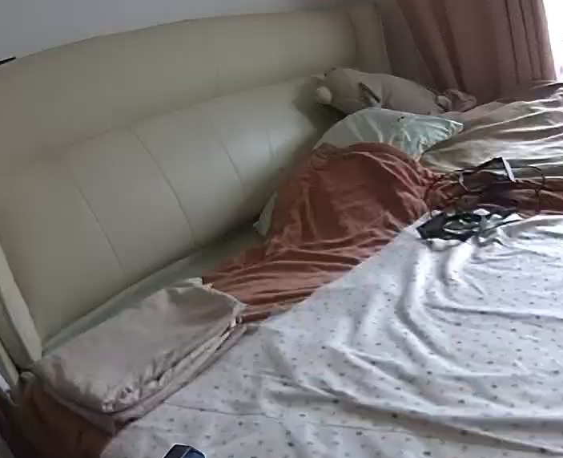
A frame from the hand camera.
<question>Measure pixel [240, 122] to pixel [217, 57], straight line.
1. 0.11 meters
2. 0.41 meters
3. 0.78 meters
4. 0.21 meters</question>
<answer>4</answer>
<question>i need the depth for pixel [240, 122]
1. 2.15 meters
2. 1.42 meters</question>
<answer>2</answer>
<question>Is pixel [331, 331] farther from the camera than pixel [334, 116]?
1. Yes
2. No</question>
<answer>2</answer>
